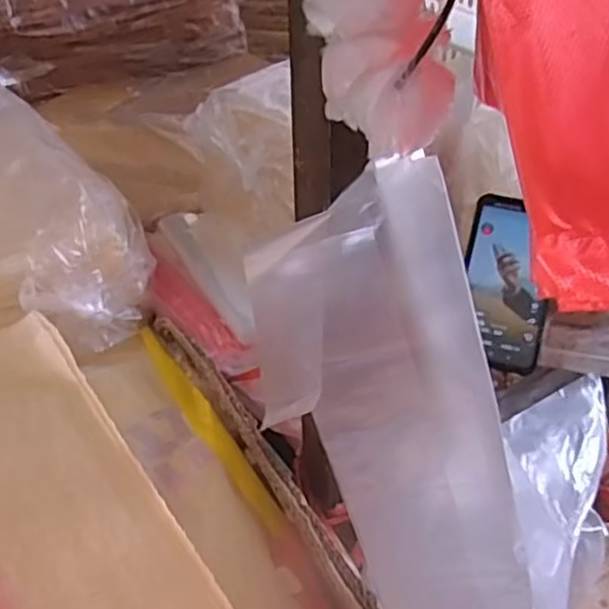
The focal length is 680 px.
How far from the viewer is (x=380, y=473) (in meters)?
0.334

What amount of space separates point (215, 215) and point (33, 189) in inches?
7.29

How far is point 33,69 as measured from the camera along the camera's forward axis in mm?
998

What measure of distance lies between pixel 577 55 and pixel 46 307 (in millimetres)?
447

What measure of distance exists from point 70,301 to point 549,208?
0.423 m

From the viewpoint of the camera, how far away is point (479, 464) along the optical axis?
0.327m

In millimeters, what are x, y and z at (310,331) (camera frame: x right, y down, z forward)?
(2, 12, 295)

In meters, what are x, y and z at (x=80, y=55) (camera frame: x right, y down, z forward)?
(-0.332, -0.366, 1.008)

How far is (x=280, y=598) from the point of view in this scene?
40.2 centimetres

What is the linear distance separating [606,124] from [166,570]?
0.311m

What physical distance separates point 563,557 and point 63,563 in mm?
325

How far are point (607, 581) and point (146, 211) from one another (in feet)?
2.295

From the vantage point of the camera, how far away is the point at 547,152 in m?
0.162

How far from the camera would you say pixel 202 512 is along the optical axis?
438mm

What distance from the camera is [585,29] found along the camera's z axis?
0.147 m

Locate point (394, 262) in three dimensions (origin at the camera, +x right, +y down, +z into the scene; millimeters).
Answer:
(38, -18, 295)

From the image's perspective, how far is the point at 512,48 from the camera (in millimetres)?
159

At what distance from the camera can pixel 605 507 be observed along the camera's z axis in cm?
103.8
